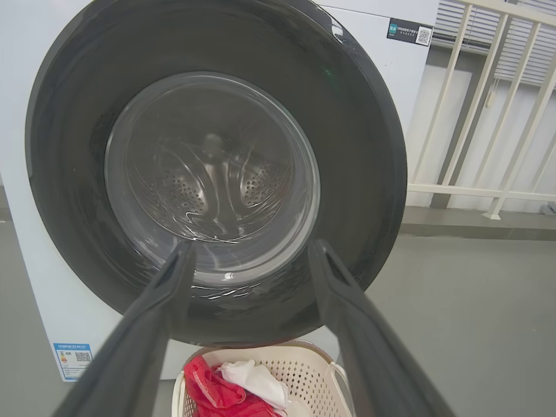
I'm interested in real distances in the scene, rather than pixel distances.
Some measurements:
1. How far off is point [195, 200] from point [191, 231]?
5.9 cm
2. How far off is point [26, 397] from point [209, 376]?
42.0 cm
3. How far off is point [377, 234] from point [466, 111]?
165.3 cm
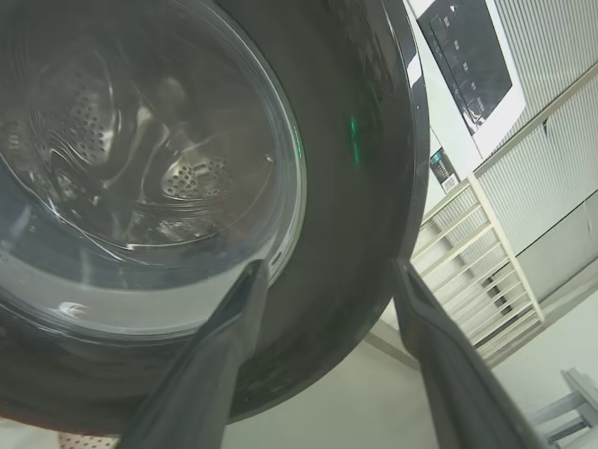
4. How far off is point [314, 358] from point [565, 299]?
306.3 cm
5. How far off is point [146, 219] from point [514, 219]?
218.4 cm
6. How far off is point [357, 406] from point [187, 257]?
113.1 cm
